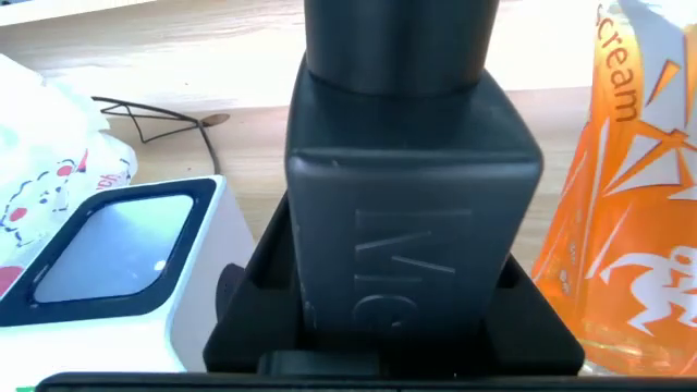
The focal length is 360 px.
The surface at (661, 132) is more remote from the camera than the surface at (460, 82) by 4.0 centimeters.
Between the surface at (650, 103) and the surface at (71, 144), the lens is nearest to the surface at (650, 103).
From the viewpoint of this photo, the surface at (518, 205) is 5.2 centimeters away.
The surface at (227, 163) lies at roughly 39.6 centimeters from the camera.
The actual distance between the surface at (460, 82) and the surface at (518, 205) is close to 2.2 centimeters.
